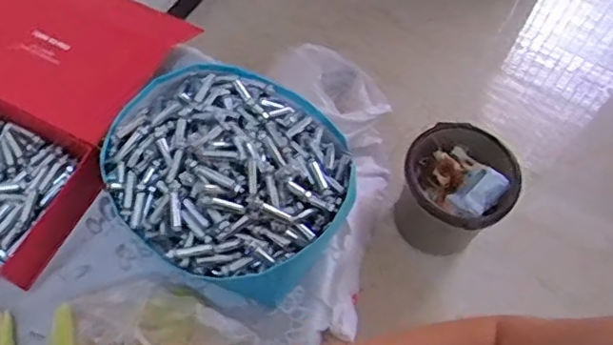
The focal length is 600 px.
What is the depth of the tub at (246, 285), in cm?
74.7
